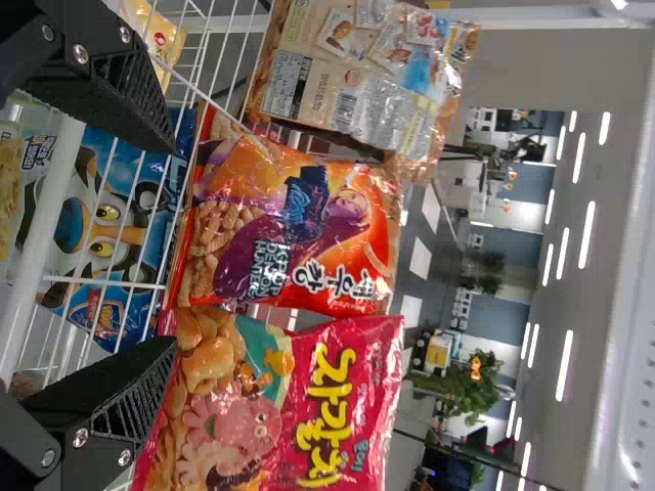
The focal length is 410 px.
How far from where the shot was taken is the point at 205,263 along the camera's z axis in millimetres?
333

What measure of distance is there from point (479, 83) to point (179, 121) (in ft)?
6.702

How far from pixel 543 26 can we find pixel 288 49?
263 millimetres

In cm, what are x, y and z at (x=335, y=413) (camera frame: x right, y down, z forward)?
(0.3, 15.3, 35.9)

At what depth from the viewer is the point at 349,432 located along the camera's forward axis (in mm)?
365

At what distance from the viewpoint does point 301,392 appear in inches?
13.65

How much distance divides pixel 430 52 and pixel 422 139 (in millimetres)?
82

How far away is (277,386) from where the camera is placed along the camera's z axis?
34.0 cm

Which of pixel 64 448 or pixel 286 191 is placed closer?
pixel 64 448

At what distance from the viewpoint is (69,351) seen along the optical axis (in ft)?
1.815

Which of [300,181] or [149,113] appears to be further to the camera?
[300,181]

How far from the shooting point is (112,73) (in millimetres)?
122

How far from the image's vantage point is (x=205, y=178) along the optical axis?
0.338 metres

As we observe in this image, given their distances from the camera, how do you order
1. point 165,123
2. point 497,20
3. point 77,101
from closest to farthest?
point 77,101 → point 165,123 → point 497,20

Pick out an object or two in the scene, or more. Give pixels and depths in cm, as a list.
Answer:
- red-pink bag (297, 409): 34.4 cm
- upright orange bag (297, 224): 35.6 cm

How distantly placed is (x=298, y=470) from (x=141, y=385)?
0.264m

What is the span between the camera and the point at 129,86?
0.419 ft

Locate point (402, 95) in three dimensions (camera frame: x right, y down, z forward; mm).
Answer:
(68, -143, 389)
